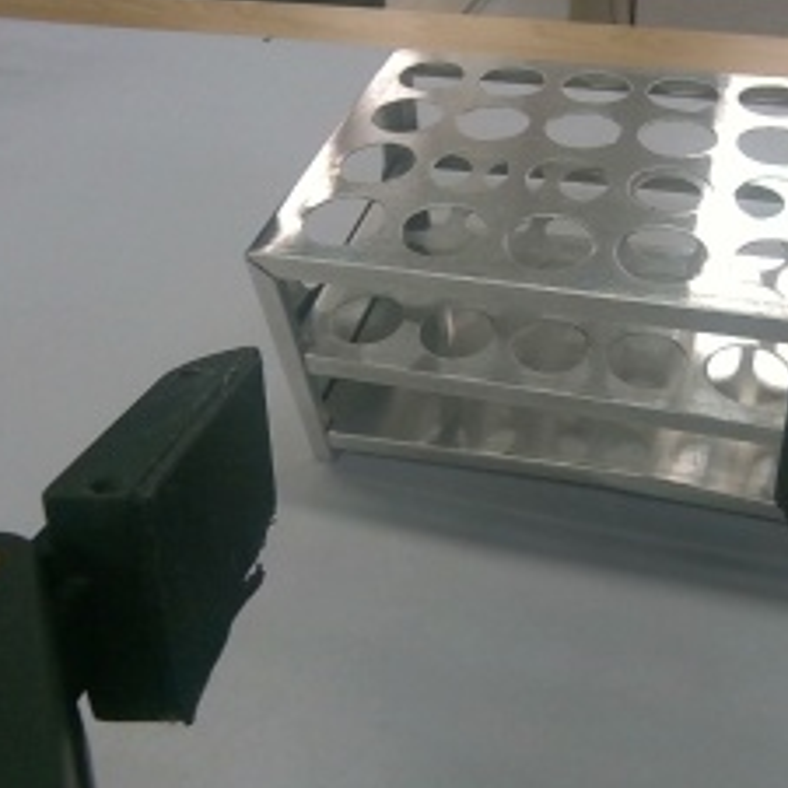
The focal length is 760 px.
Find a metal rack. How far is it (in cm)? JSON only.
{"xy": [562, 246], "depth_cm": 15.8}
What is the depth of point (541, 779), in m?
0.158
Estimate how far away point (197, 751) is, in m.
0.166
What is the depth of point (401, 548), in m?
0.198
